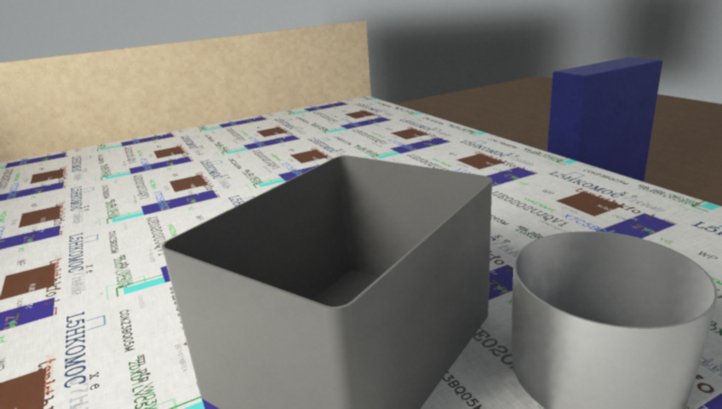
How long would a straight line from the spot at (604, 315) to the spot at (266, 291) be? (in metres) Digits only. 0.338
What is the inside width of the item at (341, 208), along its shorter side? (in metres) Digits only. 0.175
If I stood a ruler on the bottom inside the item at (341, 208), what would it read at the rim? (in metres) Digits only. 0.145
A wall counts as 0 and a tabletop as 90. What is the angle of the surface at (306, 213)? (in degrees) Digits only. 0
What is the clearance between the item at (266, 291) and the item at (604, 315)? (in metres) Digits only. 0.036
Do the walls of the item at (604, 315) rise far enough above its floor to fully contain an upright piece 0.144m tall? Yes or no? No
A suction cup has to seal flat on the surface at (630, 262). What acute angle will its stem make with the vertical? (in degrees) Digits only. 89
